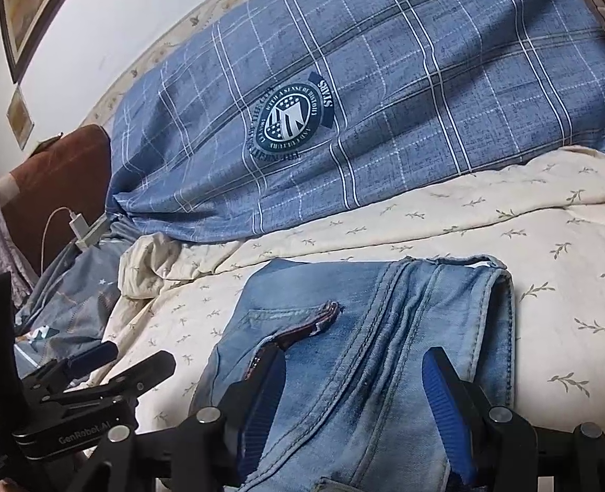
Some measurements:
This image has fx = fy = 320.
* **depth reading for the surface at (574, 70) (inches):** 10
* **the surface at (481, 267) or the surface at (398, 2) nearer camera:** surface at (481, 267)
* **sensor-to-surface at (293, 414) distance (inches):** 6
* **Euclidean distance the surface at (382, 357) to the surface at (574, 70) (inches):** 17
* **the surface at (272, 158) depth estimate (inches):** 19
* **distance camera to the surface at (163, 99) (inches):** 23
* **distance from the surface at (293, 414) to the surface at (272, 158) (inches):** 16
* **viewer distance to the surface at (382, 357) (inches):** 7
